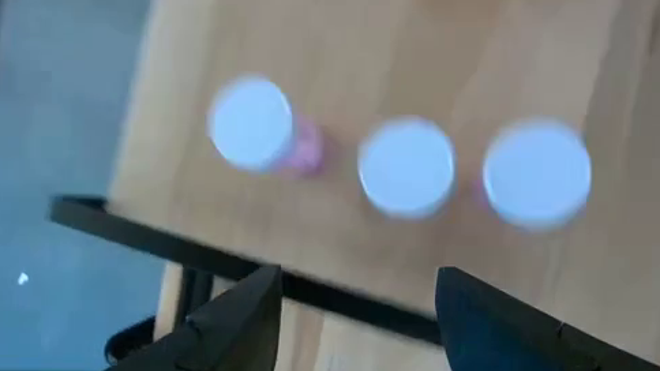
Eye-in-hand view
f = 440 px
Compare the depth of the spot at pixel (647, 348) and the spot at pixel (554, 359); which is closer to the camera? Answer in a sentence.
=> Checking the spot at pixel (647, 348) against the spot at pixel (554, 359), the one with less depth is the spot at pixel (554, 359).
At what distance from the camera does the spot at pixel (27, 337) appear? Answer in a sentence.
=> The camera depth at the spot at pixel (27, 337) is 140.4 centimeters.
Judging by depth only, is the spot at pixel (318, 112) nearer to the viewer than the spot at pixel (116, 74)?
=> yes
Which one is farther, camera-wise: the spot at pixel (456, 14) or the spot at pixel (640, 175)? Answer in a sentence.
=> Between the spot at pixel (456, 14) and the spot at pixel (640, 175), the greater distance from the camera belongs to the spot at pixel (640, 175).
